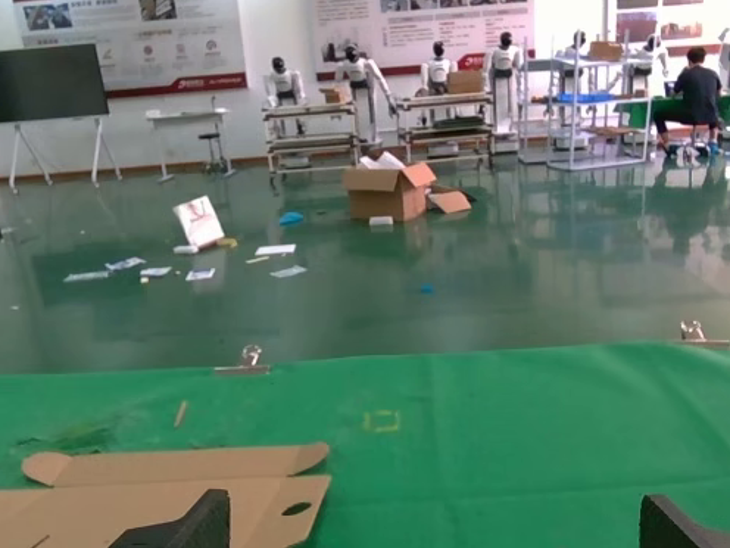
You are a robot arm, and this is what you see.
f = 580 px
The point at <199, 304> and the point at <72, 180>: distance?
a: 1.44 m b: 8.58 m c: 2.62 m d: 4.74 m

d: 4.74 m

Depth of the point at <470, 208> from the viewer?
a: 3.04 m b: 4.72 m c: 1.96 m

b: 4.72 m

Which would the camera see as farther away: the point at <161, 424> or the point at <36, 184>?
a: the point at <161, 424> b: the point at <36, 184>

b: the point at <36, 184>

